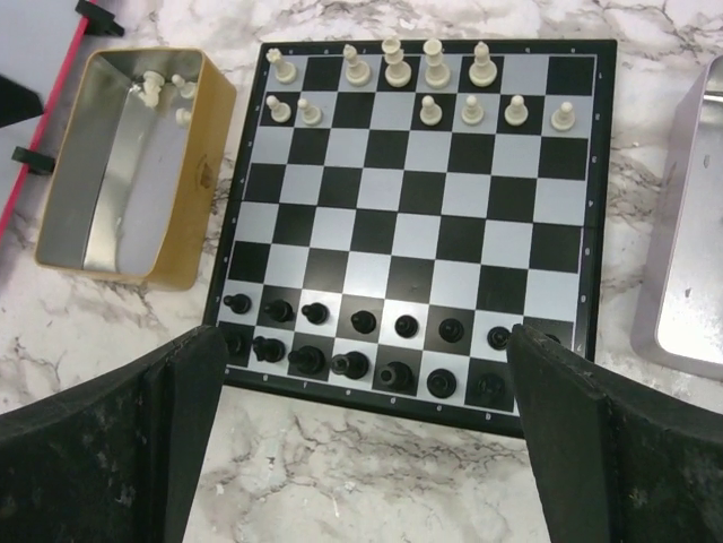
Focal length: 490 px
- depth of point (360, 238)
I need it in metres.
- approx. 0.361 metres
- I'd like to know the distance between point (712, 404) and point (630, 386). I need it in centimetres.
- approx. 27.0 centimetres
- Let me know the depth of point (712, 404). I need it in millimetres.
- approx. 295 millimetres
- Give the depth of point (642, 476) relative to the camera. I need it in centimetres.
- approx. 7.1 centimetres
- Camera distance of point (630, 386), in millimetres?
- approx. 93 millimetres
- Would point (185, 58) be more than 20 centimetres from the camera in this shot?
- yes
